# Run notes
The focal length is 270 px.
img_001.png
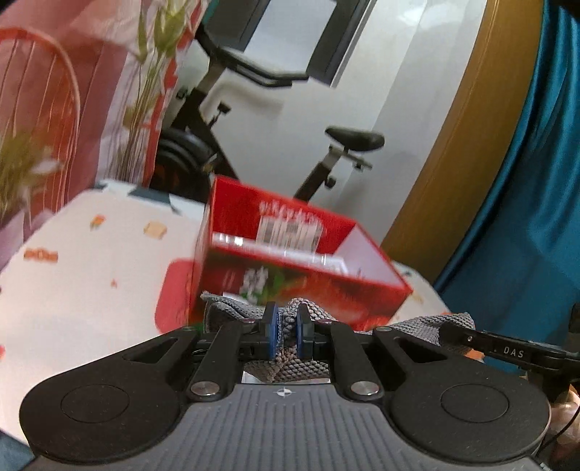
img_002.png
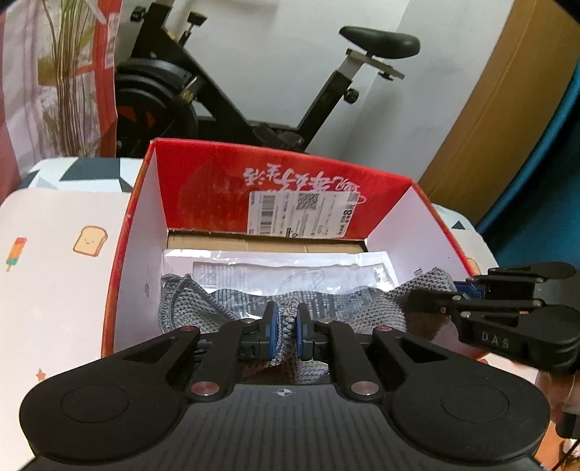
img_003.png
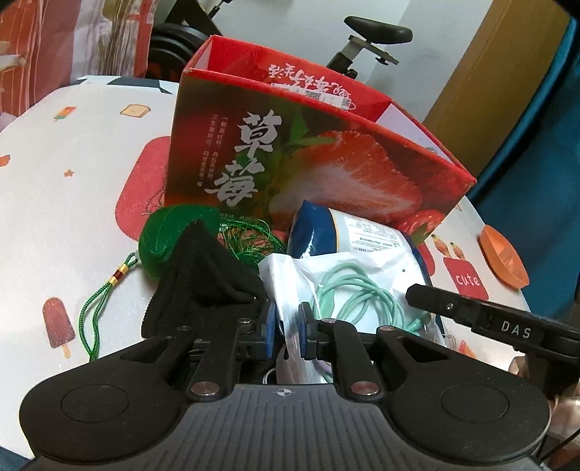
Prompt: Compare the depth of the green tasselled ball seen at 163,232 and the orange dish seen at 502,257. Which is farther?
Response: The orange dish is farther.

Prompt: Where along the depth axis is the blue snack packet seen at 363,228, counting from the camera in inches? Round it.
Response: Estimated at 9 inches.

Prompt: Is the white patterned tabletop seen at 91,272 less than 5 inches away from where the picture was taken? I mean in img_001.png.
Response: no

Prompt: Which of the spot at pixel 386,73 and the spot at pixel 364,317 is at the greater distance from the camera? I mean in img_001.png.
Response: The spot at pixel 386,73, it's more distant.

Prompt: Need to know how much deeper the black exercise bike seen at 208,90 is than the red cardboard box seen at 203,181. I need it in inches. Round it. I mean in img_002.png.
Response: Approximately 17 inches.

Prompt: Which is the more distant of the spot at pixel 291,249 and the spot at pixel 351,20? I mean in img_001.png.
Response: I think the spot at pixel 351,20.

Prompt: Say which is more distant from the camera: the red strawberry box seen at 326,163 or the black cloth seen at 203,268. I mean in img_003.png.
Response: The red strawberry box, by depth.

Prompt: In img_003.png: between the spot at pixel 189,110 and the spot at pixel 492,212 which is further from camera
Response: The farther one is the spot at pixel 492,212.

